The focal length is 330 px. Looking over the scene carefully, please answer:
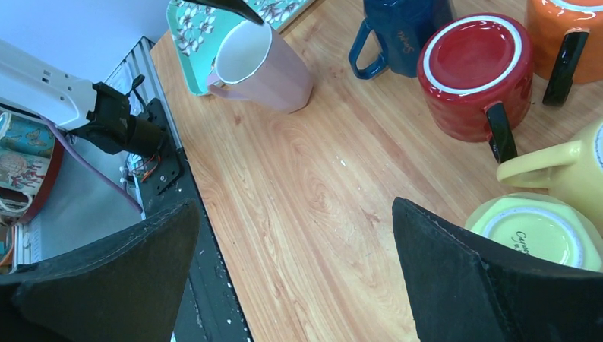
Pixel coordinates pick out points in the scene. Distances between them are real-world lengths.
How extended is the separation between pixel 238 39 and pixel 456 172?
283 mm

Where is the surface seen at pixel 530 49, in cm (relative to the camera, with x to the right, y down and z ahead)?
(16.8, -9.0, 23.9)

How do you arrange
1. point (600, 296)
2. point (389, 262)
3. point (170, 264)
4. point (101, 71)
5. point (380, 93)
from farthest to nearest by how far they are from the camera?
point (101, 71) > point (380, 93) > point (389, 262) > point (170, 264) > point (600, 296)

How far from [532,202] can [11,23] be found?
86.4 centimetres

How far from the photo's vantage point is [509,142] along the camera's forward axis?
26.1 cm

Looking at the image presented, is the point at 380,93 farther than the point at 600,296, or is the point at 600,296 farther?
the point at 380,93

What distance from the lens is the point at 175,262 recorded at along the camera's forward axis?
12.2cm

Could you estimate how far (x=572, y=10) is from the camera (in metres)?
0.229

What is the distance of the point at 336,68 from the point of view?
0.429m

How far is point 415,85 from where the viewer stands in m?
0.367

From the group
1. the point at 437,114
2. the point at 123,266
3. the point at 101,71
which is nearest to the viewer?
the point at 123,266

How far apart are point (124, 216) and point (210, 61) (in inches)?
12.63

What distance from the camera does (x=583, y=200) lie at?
214 mm

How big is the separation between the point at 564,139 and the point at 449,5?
0.514ft

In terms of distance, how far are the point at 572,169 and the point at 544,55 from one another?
0.120 metres

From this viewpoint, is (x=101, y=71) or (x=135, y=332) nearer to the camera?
(x=135, y=332)

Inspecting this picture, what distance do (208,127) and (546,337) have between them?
20.63 inches

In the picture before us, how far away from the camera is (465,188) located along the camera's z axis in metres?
0.314

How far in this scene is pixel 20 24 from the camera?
2.024ft

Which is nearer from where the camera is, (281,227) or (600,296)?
(600,296)

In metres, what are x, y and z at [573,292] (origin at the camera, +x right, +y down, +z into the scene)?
(0.043, 0.019, 0.052)

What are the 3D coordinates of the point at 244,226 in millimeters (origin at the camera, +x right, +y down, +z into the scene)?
(-78, 76, 442)

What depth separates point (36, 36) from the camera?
2.105 feet
